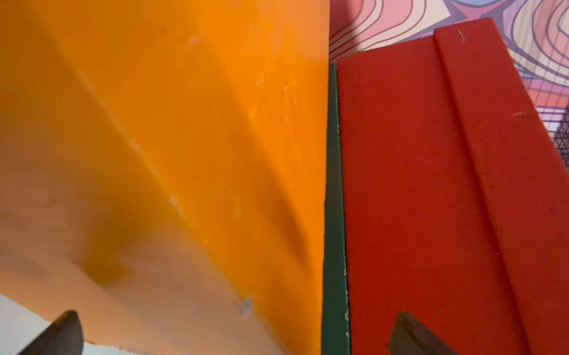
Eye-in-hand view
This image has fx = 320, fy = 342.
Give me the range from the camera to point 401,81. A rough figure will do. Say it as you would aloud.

two hundred seventy millimetres

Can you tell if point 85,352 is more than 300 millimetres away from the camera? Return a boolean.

false

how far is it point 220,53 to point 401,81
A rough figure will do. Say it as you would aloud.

two hundred thirty millimetres

